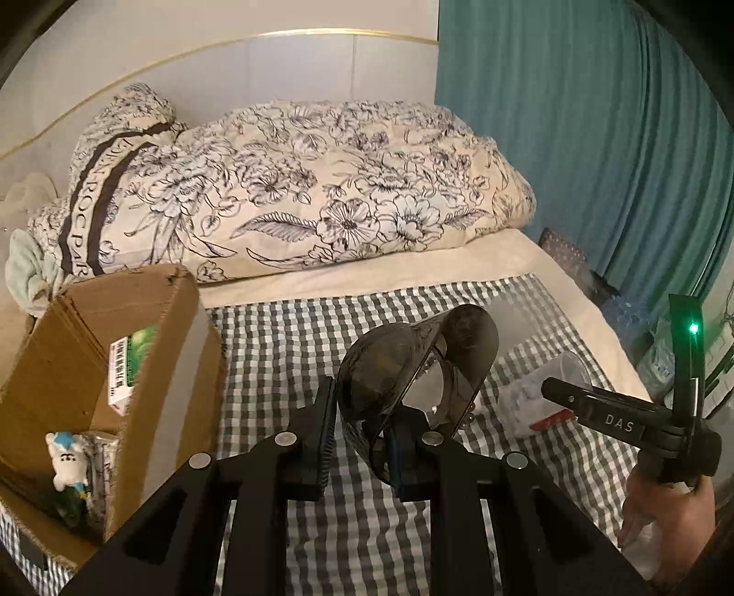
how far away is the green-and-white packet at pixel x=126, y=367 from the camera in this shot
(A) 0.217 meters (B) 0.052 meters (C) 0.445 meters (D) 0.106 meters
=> (A)
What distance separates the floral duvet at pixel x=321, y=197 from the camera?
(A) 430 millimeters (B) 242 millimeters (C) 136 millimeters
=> (A)
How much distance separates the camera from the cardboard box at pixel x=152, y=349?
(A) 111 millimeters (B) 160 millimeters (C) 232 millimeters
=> (B)
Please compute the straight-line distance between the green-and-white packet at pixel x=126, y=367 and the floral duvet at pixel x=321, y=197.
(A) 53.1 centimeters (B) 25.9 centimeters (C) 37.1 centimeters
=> (C)
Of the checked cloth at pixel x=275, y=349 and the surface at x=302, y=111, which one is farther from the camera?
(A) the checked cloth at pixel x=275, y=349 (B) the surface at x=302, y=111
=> (B)
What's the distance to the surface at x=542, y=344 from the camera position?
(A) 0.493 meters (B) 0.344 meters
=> (B)
